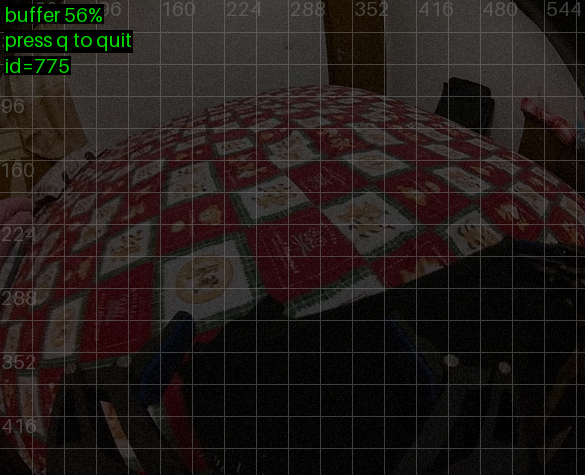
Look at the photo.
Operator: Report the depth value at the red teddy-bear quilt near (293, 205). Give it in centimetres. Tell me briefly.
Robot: About 24.9 centimeters.
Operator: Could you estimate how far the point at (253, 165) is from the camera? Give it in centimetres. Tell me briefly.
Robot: Looks like 34.2 centimeters.
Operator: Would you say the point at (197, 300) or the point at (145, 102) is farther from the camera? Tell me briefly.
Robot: I'd go with the point at (145, 102).
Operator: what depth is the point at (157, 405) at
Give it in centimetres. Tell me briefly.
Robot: 10.4 centimeters or so.
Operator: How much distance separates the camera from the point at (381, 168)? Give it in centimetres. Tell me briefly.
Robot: About 27.8 centimeters.
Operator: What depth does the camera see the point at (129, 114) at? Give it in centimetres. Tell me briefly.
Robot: It's about 141.4 centimeters away.
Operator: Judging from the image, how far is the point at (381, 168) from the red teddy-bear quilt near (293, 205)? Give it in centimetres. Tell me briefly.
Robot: That's roughly 14.3 centimeters.
